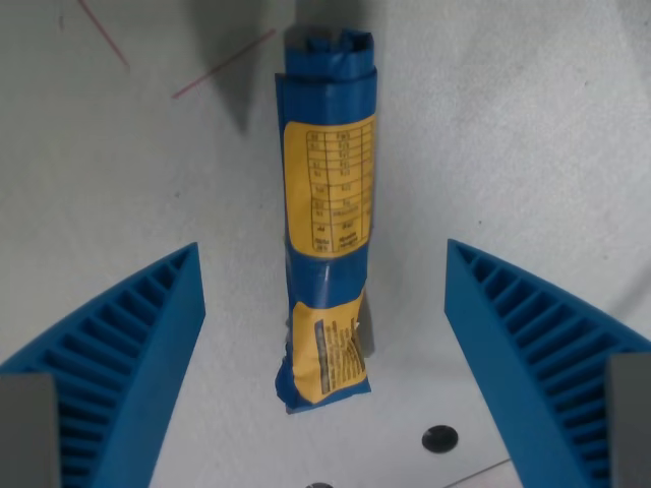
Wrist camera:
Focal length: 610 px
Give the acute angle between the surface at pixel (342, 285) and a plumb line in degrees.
approx. 66°
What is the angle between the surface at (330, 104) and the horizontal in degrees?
approx. 7°
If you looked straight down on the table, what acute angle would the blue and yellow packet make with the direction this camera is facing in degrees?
approx. 3°
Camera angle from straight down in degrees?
approx. 26°
